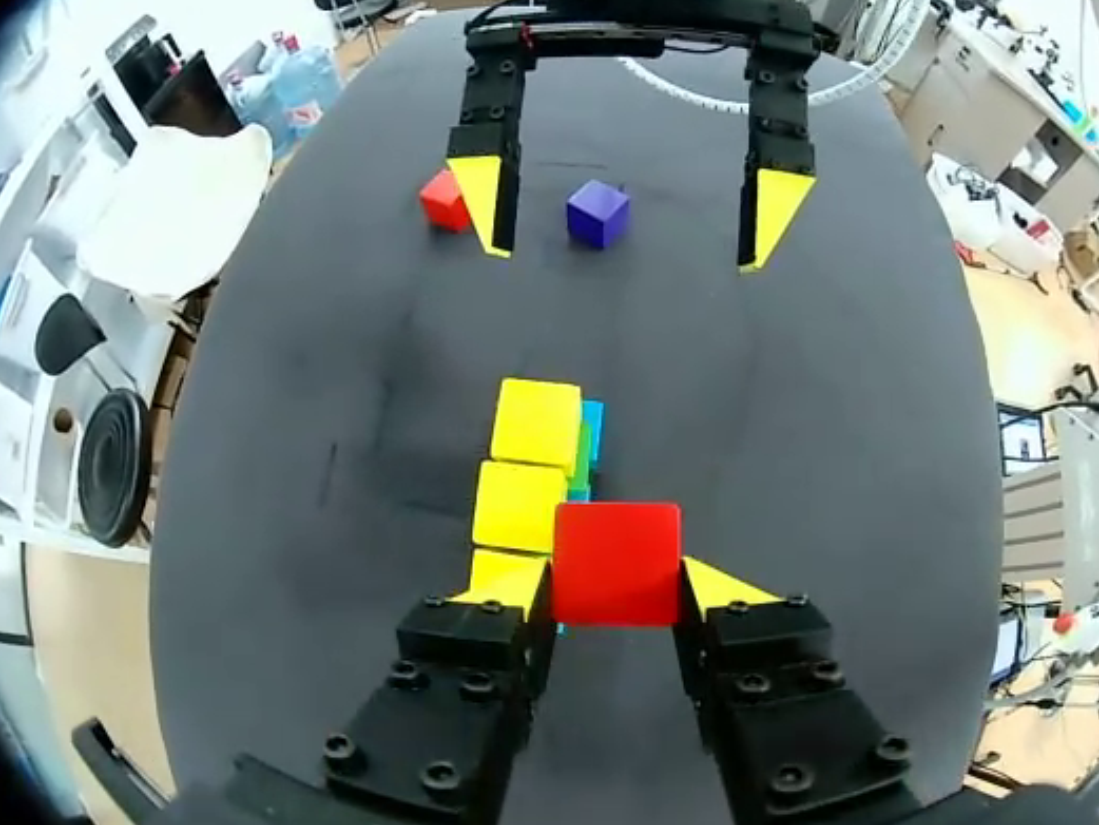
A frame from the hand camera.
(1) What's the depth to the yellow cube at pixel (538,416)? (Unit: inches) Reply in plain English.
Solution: Relative to the camera, the yellow cube at pixel (538,416) sits at a depth of 6.4 in.
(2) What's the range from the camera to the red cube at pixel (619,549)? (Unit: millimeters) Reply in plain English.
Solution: From the viewpoint of this photo, the red cube at pixel (619,549) is 108 mm away.
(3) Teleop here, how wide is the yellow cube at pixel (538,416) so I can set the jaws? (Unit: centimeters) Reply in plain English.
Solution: A gripper closing on the yellow cube at pixel (538,416) needs an opening of about 3.2 cm.
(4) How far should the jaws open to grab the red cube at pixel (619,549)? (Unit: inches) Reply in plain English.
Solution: Edge to edge, the red cube at pixel (619,549) spans 1.2 in.
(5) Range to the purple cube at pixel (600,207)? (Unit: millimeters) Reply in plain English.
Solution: Relative to the camera, the purple cube at pixel (600,207) sits at a depth of 268 mm.
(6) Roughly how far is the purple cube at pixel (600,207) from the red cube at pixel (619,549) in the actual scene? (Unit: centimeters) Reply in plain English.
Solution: The purple cube at pixel (600,207) and the red cube at pixel (619,549) are 22.6 cm apart.
